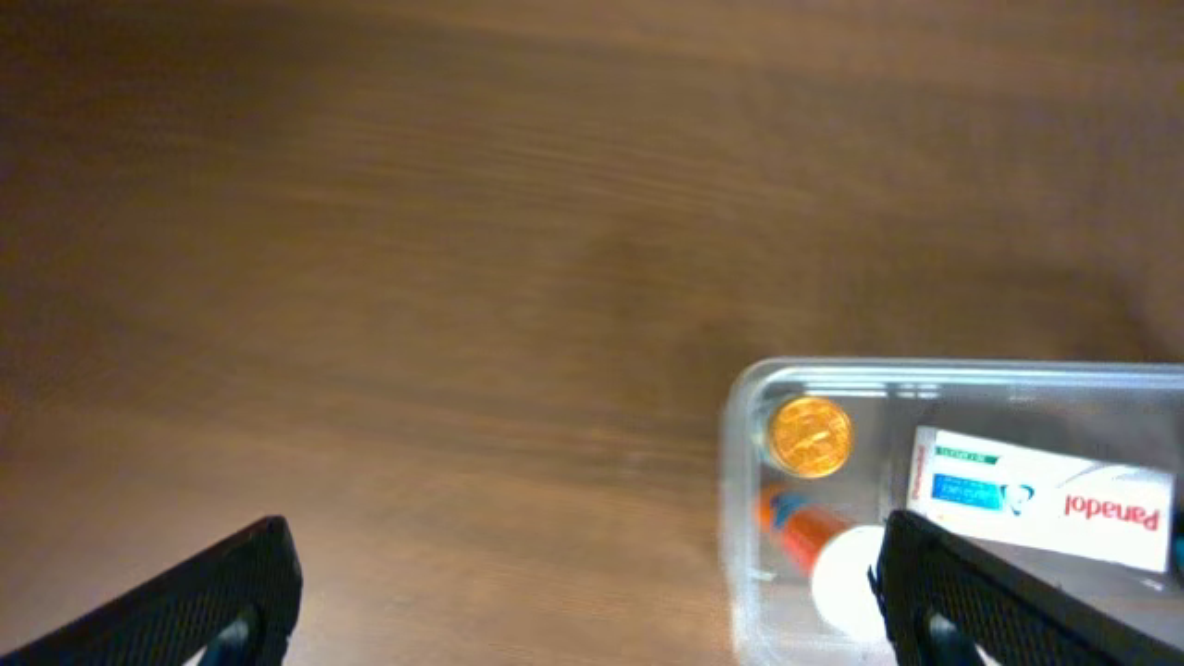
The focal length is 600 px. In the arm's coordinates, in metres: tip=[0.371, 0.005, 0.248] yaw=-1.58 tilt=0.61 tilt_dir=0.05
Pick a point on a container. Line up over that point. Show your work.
Container: at (1092, 409)
Where the gripper would land: (610, 458)
Error right in the image ≈ 0.283 m
Error up in the image ≈ 0.033 m
Image right, in the arm's axes = (cos(yaw), sin(yaw)) = (cos(-1.58), sin(-1.58)) = (-0.009, -1.000)
Image up, in the arm's axes = (-sin(yaw), cos(yaw)) = (1.000, -0.009)
Move = error right × image right + error up × image up = 0.283 × (-0.009, -1.000) + 0.033 × (1.000, -0.009) = (0.030, -0.283) m
New position = tip + move = (0.371, 0.005) + (0.030, -0.283) = (0.401, -0.278) m
Length of the move = √(0.030² + (-0.283)²) = 0.285 m
Already lined up (within 0.02 m)? 0.285 ≥ 0.02, so no
